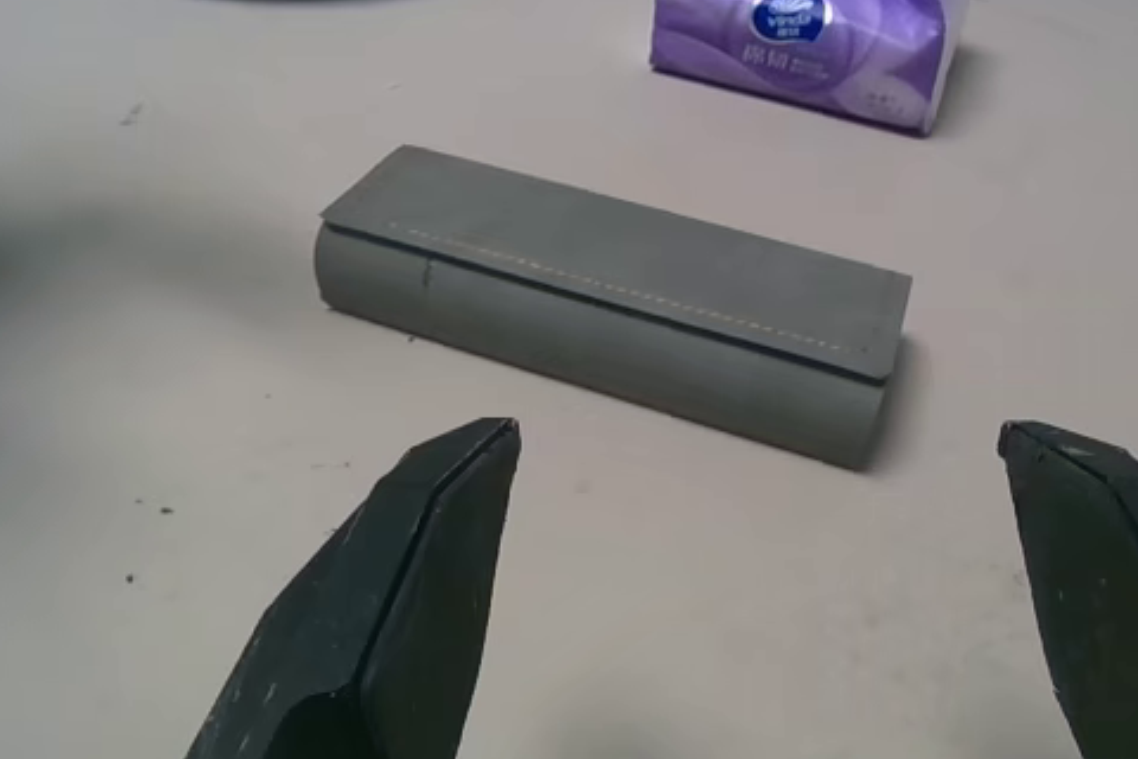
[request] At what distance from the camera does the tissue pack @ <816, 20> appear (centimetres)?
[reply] Somewhere near 34.9 centimetres.
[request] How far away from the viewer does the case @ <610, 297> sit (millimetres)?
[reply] It's roughly 228 millimetres from the lens.
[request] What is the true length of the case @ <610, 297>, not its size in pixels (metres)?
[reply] 0.148 metres end to end.
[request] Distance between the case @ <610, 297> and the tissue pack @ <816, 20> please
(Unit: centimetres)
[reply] I'd say 18.0 centimetres.
